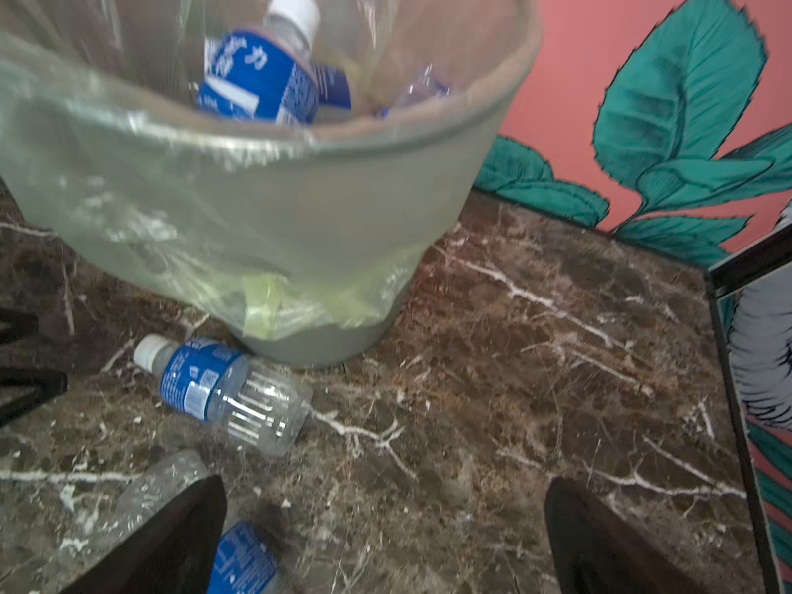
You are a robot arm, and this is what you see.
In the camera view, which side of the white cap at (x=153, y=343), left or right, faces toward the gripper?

right

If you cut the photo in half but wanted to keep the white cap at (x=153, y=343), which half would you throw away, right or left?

right

